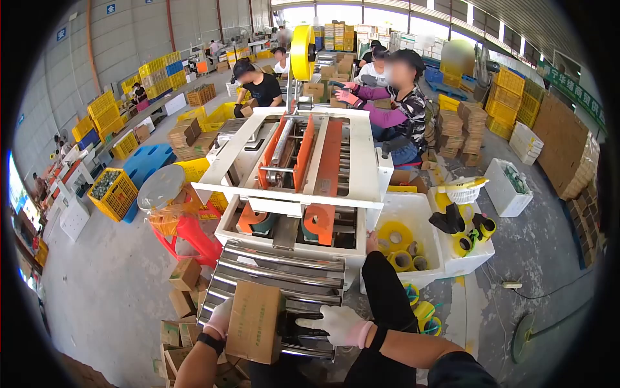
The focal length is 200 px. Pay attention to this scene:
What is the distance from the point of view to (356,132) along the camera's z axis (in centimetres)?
69.6

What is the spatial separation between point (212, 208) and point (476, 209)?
167.2 cm

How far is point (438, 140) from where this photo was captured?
1947 mm

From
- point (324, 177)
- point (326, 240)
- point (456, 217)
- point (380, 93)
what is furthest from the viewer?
point (380, 93)

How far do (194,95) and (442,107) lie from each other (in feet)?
16.31

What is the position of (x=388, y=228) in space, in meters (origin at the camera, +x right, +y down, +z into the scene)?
(0.491, 0.266, 1.208)

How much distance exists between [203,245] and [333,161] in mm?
852

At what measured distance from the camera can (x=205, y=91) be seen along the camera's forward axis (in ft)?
11.53

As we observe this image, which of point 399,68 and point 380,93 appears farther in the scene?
point 380,93

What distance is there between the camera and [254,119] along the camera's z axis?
80.6cm

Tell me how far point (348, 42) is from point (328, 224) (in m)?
10.82

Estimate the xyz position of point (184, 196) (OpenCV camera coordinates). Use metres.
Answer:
(-0.671, 0.044, 0.874)

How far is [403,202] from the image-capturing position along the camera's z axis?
1159mm

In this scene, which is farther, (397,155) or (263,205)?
(397,155)

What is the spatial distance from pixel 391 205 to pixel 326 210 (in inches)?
28.85

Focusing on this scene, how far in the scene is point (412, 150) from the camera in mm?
1333

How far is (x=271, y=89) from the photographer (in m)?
1.93

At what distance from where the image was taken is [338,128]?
3.270 ft

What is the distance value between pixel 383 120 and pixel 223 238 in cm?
102.2

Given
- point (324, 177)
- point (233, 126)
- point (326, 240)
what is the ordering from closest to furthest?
point (326, 240)
point (324, 177)
point (233, 126)

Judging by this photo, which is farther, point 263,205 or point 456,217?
point 456,217

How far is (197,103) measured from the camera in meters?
3.49

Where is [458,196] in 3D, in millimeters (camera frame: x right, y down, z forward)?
(778, 44, 853)
